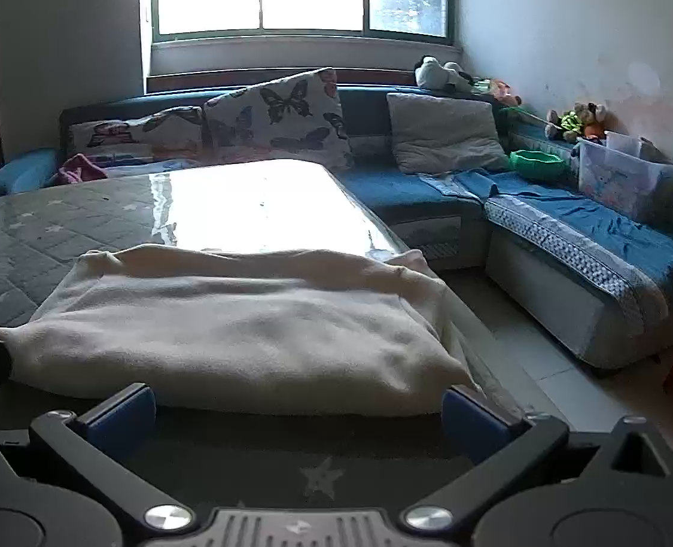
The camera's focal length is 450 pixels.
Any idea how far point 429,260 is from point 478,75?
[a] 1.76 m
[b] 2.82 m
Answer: [a]
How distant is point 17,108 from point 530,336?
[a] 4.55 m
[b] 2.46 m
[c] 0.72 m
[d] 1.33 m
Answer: [b]
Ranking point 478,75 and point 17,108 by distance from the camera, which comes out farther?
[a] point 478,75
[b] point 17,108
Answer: [a]
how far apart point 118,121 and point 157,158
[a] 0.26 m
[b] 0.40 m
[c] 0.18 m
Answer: [a]
